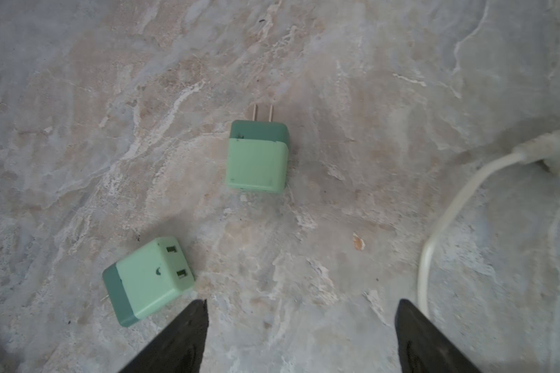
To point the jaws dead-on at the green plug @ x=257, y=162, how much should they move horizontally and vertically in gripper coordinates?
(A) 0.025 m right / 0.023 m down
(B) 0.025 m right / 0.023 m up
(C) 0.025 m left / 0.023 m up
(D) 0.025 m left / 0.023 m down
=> (C) 0.025 m left / 0.023 m up
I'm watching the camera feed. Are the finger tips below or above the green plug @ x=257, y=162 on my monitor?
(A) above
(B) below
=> (B) below
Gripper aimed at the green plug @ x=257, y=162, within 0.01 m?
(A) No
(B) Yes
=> (A) No
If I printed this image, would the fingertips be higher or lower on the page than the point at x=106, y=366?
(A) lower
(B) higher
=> (B) higher
